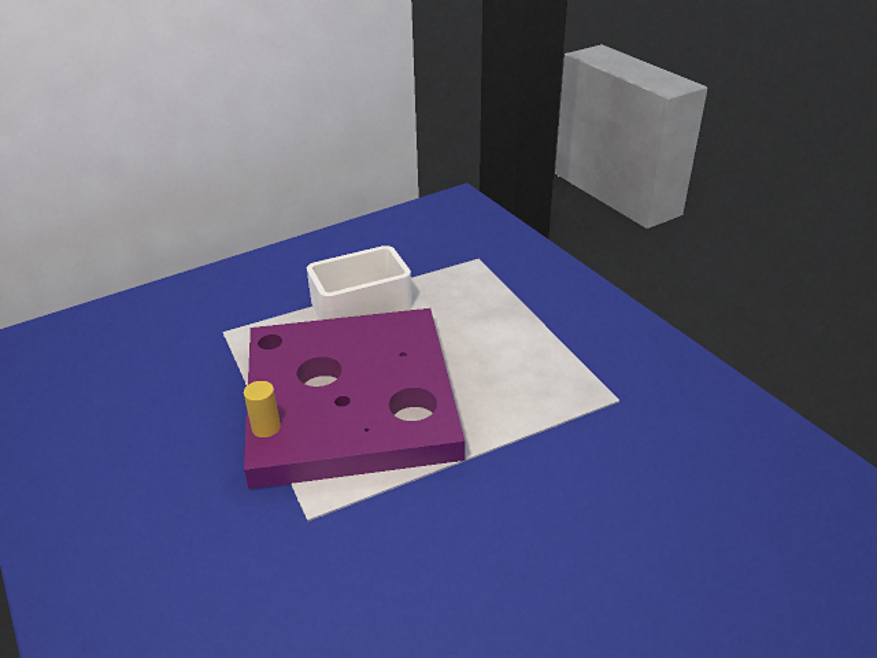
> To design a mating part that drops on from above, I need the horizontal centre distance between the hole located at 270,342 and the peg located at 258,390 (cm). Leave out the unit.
13.2
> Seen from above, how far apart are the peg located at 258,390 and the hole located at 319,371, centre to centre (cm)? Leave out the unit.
9.1
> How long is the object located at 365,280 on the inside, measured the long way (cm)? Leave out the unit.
9.7
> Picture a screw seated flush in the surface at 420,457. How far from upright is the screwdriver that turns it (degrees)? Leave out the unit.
90
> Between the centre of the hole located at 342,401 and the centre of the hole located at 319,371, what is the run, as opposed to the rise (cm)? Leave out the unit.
5.4
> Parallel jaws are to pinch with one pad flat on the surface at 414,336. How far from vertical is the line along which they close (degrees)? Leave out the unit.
0
